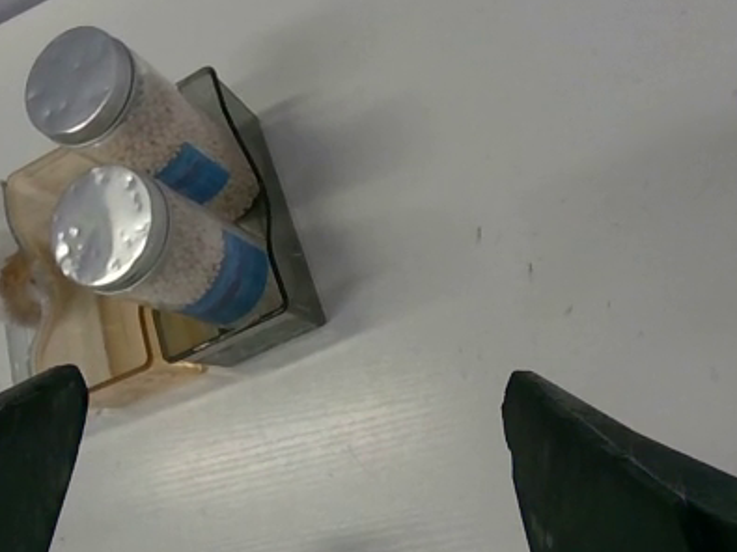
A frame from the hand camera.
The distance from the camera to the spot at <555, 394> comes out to thirteen centimetres.
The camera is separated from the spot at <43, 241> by forty-seven centimetres.
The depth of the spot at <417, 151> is forty-four centimetres.
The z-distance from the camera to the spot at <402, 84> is forty-five centimetres.
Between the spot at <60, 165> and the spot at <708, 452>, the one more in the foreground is the spot at <708, 452>.
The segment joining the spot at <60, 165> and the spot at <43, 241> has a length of five centimetres.
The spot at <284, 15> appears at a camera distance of forty-nine centimetres.
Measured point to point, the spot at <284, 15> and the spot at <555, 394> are forty-two centimetres apart.
